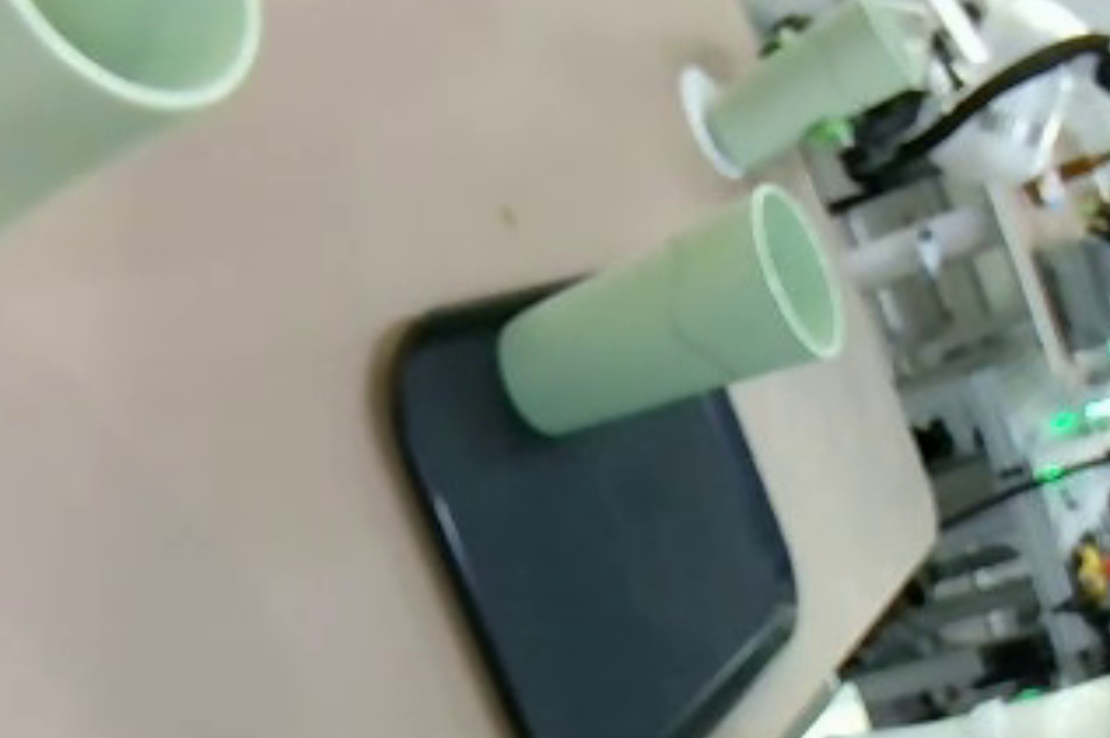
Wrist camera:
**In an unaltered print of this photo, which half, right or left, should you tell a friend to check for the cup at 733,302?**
right

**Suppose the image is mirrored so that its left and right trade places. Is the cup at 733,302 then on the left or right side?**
left

